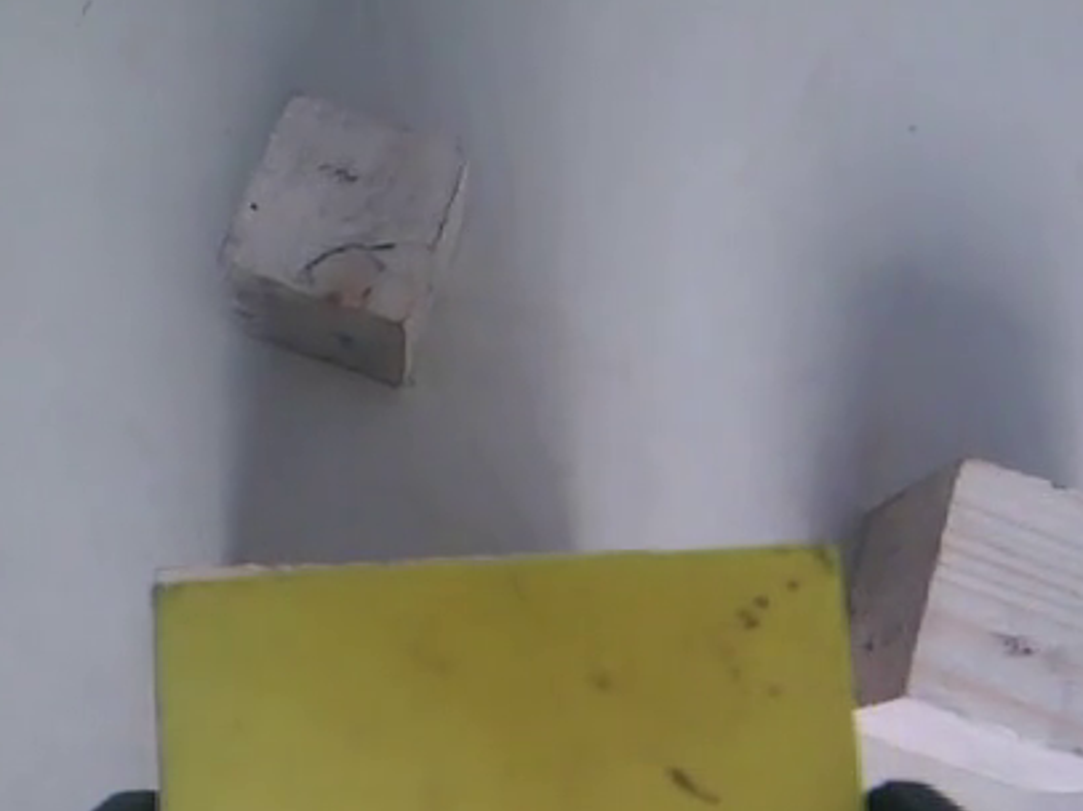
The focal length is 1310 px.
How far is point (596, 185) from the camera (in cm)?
30.8
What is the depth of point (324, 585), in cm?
10.5
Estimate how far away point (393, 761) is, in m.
0.10
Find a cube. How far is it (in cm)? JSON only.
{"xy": [340, 244], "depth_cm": 25.8}
